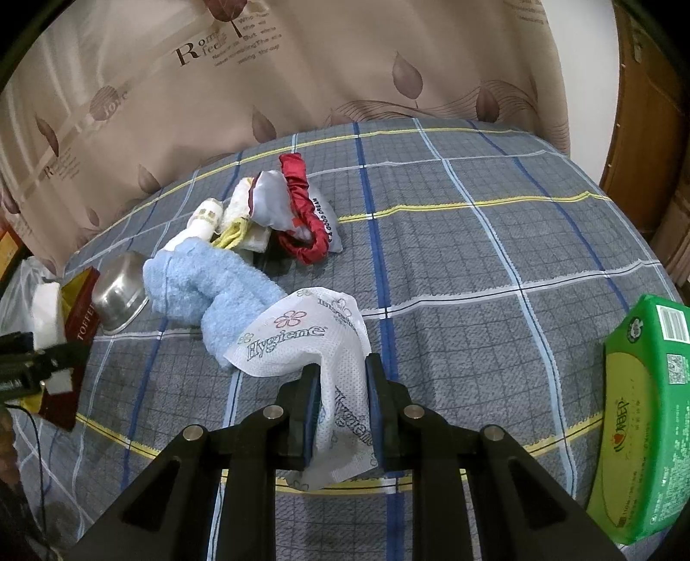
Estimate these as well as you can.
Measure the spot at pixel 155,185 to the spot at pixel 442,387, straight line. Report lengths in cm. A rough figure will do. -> 62 cm.
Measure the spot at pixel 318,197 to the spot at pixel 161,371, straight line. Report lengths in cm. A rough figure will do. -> 21 cm.
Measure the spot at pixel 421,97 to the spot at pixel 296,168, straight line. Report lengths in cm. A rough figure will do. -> 33 cm.
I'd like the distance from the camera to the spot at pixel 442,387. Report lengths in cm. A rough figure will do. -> 14 cm.
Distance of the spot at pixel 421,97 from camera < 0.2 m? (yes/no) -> No.
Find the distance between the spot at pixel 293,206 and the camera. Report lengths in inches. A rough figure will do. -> 8 in.
